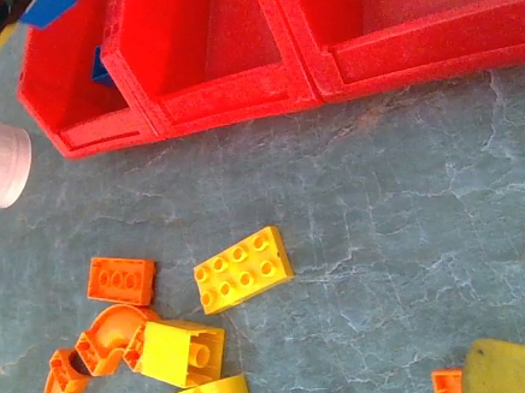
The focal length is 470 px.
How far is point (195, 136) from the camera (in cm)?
34.1
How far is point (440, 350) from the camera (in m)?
0.212
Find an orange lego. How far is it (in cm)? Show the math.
Pixel: (122, 280)
Endpoints: (119, 302), (123, 258)
Span in pixels = √((123 − 119)² + (302 − 258)²) = 44 px
True span ≈ 3.2 cm
Depth = focal length × true span ÷ span in pixels = 470 × 3.2 ÷ 44 = 34.2 cm
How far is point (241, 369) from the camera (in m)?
0.278
